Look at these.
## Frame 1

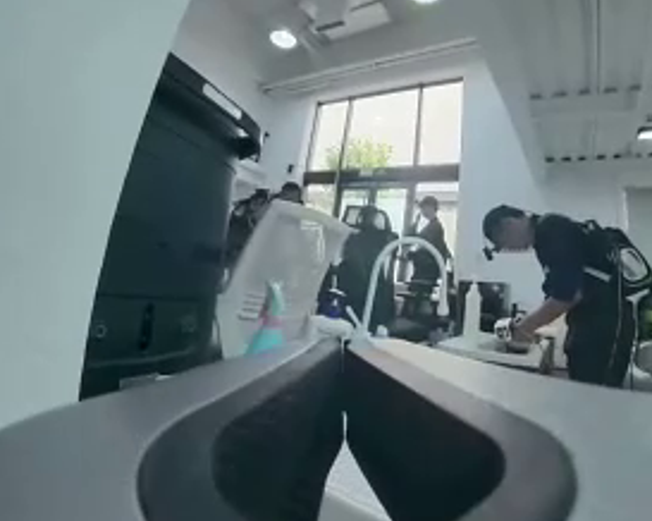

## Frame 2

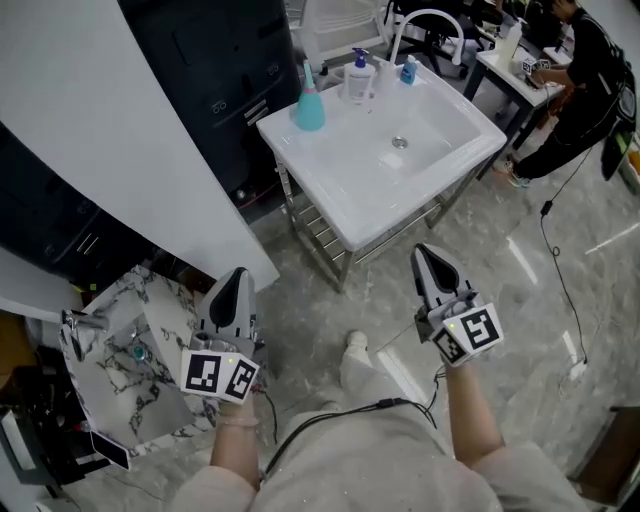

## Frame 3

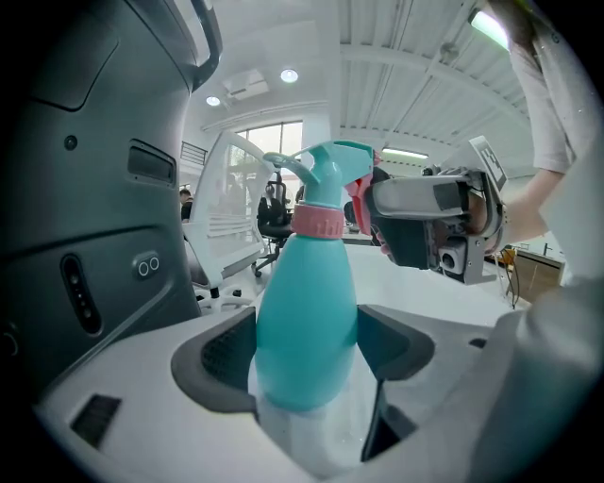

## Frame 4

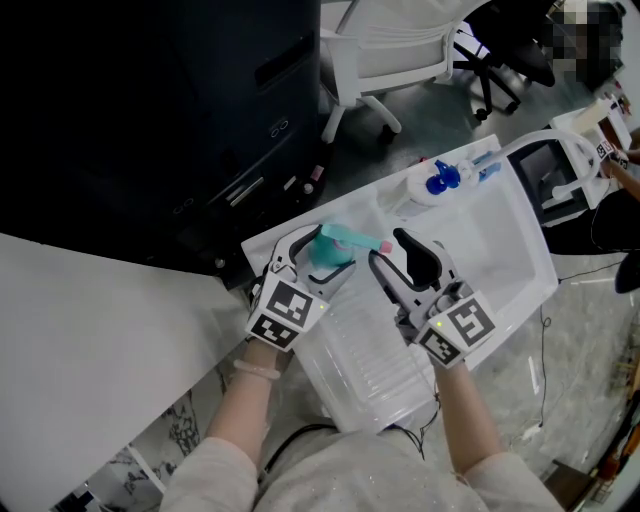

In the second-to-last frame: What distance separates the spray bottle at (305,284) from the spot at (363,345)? 0.2 ft
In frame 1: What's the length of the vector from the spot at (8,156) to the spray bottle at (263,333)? 1.5 ft
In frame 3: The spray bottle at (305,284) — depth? 0.2 ft
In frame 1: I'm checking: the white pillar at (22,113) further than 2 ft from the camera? no
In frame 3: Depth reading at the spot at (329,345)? 0.2 ft
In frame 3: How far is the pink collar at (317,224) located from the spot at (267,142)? 19.7 ft
